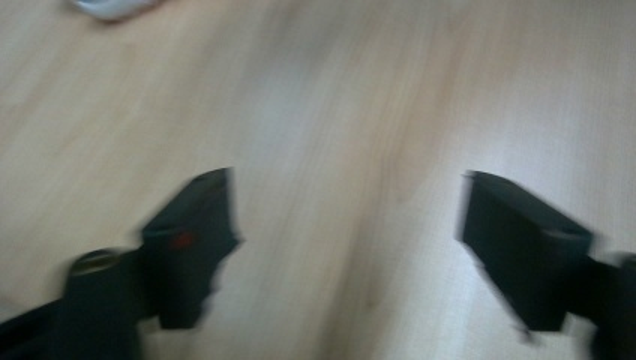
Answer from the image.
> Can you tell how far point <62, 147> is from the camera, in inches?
8.6 inches
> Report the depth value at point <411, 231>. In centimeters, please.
17.5 centimeters
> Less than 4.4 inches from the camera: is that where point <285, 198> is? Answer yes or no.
No
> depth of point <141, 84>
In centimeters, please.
23.0 centimeters
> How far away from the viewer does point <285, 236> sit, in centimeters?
18.2 centimeters
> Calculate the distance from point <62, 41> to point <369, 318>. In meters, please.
0.303 meters
